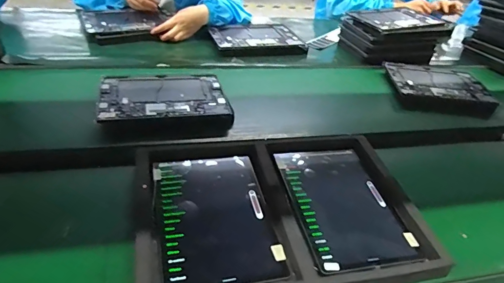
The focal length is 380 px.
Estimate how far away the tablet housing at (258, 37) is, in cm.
110.2
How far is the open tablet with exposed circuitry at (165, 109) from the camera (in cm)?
80.0
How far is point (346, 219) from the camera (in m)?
0.614
